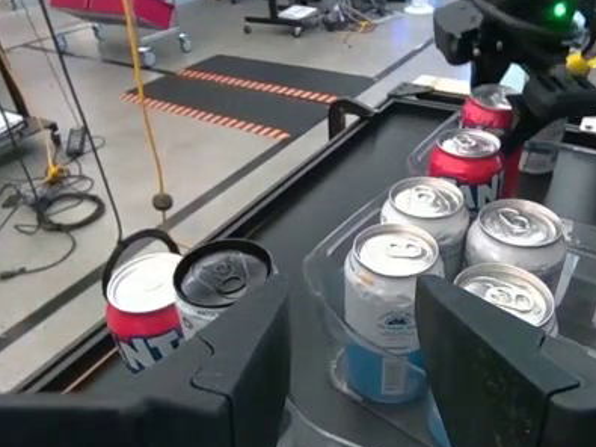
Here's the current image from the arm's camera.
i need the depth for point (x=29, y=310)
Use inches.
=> about 69.2 inches
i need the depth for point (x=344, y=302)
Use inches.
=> about 13.1 inches
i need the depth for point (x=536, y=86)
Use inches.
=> about 14.6 inches
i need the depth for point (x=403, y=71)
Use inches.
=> about 132.6 inches
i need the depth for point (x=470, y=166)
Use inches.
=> about 16.1 inches
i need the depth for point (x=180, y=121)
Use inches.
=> about 117.4 inches
